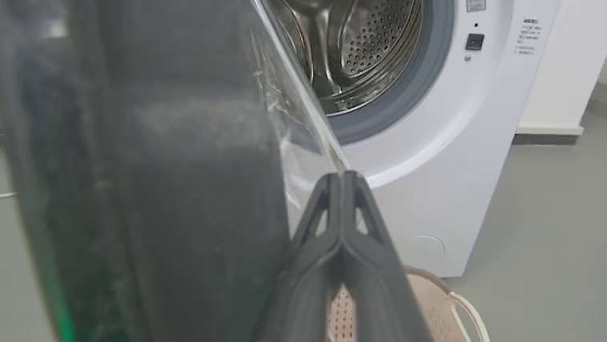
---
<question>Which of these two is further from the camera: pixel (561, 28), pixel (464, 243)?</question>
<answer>Pixel (561, 28)</answer>
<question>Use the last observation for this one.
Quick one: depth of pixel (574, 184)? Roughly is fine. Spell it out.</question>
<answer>Forty-two inches</answer>
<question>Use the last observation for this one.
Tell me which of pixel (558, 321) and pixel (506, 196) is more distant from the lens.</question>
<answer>Pixel (506, 196)</answer>
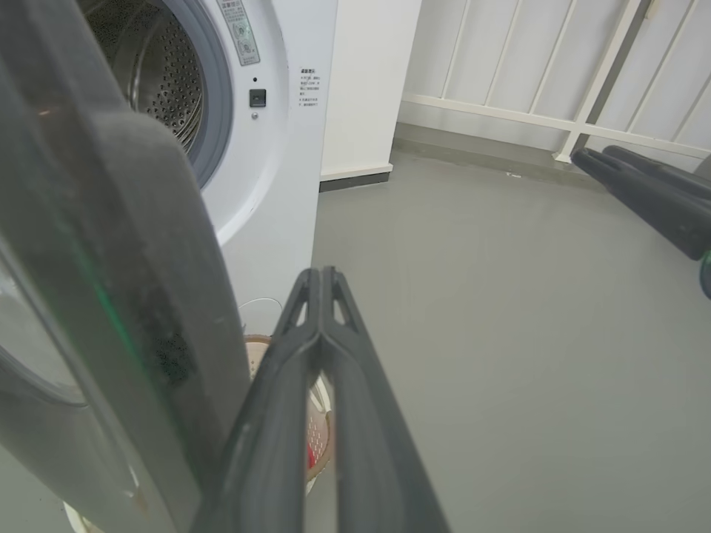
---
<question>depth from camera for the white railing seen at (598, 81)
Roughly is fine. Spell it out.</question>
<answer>Sixty-two inches</answer>
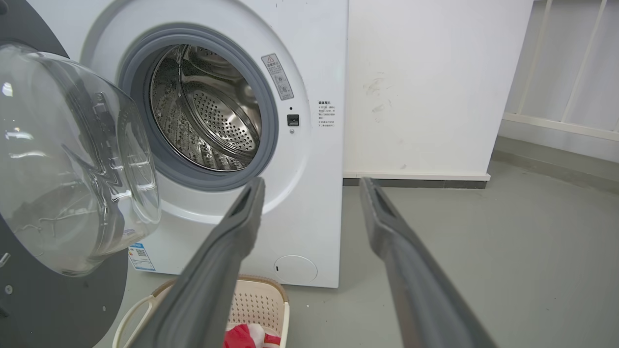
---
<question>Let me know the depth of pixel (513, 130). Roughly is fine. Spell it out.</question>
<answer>Fifty-eight inches</answer>
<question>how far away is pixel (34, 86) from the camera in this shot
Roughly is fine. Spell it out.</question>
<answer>Eight inches</answer>
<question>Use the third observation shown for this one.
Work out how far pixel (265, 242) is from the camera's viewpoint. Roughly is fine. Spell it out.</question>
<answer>Twenty-four inches</answer>
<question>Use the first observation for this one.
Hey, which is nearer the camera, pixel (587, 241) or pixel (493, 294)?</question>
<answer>Pixel (493, 294)</answer>
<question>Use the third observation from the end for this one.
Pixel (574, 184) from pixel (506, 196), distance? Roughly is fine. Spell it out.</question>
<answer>Ten inches</answer>
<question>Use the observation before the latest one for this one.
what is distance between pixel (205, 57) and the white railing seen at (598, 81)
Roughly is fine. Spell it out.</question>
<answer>Seventy inches</answer>
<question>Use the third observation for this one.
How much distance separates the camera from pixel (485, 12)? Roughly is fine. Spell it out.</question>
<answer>Thirty-two inches</answer>
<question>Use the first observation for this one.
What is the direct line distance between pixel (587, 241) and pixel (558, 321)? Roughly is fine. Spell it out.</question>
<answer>Eleven inches</answer>
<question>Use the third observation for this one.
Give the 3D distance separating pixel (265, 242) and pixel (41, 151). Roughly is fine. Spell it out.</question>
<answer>Eighteen inches</answer>
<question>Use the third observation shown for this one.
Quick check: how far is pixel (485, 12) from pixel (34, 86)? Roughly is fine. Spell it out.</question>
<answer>Forty-five inches</answer>
